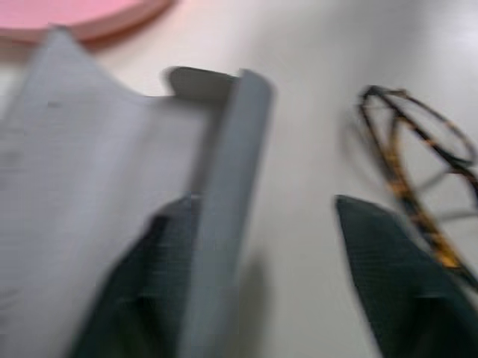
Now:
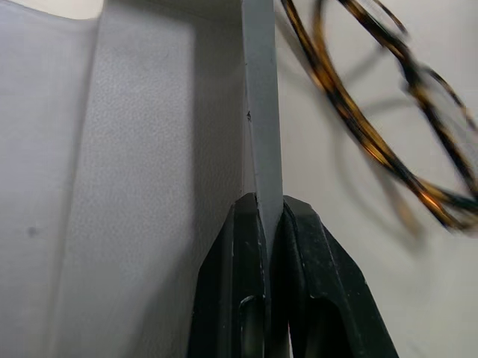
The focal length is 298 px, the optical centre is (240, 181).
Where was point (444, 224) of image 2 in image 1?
out of view
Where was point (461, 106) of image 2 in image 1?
out of view
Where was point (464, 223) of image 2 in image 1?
out of view
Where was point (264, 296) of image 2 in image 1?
on the gripper
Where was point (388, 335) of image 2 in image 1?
on the gripper
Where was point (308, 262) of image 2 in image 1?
on the gripper
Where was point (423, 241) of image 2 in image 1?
out of view
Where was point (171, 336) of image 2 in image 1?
out of view
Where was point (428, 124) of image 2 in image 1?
out of view
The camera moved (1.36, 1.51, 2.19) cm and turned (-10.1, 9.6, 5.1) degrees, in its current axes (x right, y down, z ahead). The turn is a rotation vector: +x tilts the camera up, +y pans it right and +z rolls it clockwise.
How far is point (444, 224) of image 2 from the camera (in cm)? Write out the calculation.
Match in image 1: out of view, so can't triangulate
Depth by eye ≈ 10.6 cm
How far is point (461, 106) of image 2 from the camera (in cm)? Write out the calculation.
Match in image 1: out of view, so can't triangulate
Depth by eye ≈ 11.7 cm
